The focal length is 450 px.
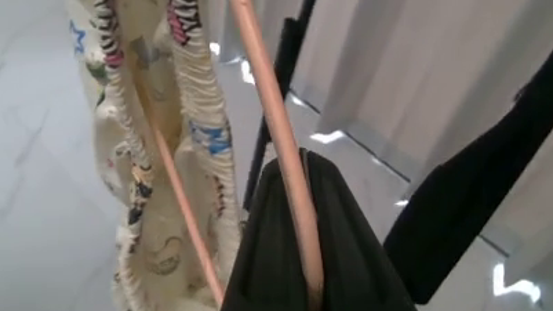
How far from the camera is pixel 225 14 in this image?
177.3 centimetres

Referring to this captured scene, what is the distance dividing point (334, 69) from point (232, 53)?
53.7cm

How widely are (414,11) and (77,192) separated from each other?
1.13 m

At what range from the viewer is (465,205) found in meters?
0.67

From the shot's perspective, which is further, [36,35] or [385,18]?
[36,35]

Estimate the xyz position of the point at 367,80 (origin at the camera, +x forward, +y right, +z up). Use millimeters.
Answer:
(1549, 312, 253)

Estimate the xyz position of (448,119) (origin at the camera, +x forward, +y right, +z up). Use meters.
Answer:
(1.378, 0.525, 0.108)

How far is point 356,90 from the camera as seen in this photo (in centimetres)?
158.2

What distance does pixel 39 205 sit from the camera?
1.26m

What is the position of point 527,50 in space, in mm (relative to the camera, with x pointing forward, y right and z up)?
(1136, 626, 260)

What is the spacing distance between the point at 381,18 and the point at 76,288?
1165 mm

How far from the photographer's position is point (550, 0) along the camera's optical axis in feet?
3.45

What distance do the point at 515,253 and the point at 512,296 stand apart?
13.5 centimetres

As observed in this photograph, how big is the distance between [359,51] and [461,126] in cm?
39.8

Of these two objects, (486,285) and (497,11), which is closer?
(497,11)

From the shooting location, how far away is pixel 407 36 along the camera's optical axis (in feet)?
4.50

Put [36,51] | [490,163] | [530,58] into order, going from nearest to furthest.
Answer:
[490,163] < [530,58] < [36,51]

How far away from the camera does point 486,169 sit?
24.71 inches

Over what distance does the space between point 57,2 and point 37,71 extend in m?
0.47

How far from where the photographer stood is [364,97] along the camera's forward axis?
1.60m

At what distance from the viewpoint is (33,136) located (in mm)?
1422

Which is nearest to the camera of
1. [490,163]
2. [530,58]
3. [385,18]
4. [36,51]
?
[490,163]
